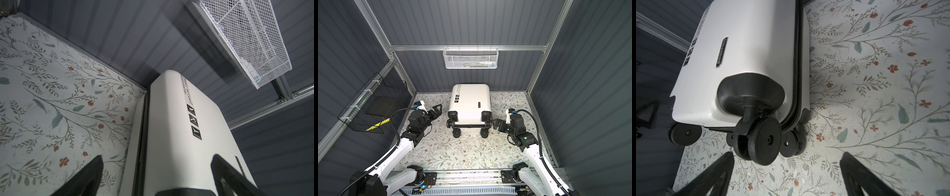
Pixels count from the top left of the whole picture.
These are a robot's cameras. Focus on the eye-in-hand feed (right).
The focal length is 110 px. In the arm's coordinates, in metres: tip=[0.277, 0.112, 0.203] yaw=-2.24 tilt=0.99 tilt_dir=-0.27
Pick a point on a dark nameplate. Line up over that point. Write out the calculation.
Dark nameplate: at (722, 51)
Where the gripper would land: (829, 150)
Gap right in the image ≈ -0.106 m
Gap up in the image ≈ 0.142 m
Image right, in the arm's axes = (cos(yaw), sin(yaw)) = (cos(-2.24), sin(-2.24)) = (-0.620, -0.784)
Image up, in the arm's axes = (-sin(yaw), cos(yaw)) = (0.784, -0.620)
Move = gap right × image right + gap up × image up = -0.106 × (-0.620, -0.784) + 0.142 × (0.784, -0.620) = (0.177, -0.005) m
New position = tip + move = (0.277, 0.112) + (0.177, -0.005) = (0.454, 0.107) m
Distance to move = √(0.177² + (-0.005)²) = 0.177 m
Lined up already (within 0.02 m)? 0.177 ≥ 0.02, so no
